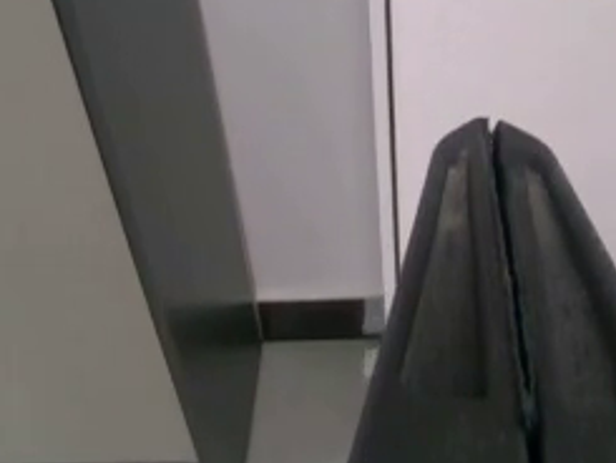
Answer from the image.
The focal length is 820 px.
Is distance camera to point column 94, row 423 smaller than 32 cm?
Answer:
No.
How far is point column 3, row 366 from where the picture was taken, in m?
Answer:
About 0.626 m.
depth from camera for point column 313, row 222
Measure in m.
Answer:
About 0.830 m.
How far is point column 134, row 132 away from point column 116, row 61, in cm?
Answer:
About 5.1 cm.
